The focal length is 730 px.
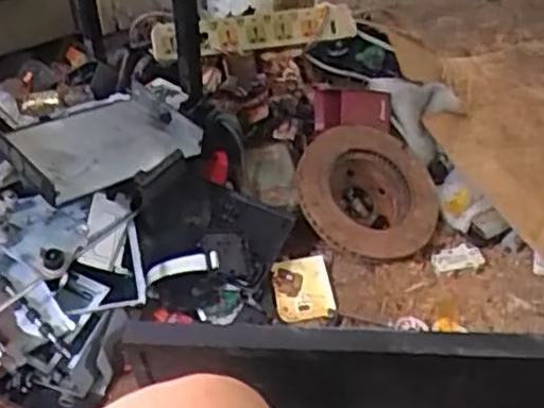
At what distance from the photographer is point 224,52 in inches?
58.54

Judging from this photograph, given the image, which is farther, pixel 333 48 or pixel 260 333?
pixel 333 48

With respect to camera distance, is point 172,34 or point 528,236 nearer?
point 528,236

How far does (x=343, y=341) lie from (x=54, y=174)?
1.894 feet

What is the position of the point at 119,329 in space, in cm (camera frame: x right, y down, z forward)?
(-21.3, 17.6, 101.2)

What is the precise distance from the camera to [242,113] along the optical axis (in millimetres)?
1339

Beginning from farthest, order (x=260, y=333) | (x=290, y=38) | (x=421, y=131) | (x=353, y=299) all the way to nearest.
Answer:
(x=290, y=38)
(x=421, y=131)
(x=353, y=299)
(x=260, y=333)

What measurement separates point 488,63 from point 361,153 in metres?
0.506

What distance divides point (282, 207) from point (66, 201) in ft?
1.195

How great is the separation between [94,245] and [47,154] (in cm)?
17.2

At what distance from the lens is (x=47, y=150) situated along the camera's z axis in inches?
44.42

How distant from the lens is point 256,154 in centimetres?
128.6

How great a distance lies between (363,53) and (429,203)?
0.364m

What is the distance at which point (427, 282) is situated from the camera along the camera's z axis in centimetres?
118.4

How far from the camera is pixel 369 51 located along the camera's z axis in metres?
1.489

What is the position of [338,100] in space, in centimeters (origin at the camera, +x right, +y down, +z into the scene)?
(12.4, -19.4, 136.7)

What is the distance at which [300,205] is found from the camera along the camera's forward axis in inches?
47.79

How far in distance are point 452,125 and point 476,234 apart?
0.780ft

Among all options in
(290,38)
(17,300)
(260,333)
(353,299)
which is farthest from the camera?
(290,38)

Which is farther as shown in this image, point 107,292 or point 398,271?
point 398,271

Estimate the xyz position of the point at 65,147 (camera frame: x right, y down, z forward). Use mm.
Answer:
(-329, -90, 1149)

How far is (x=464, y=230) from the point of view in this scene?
1233 mm

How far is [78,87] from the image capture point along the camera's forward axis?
153.3 centimetres
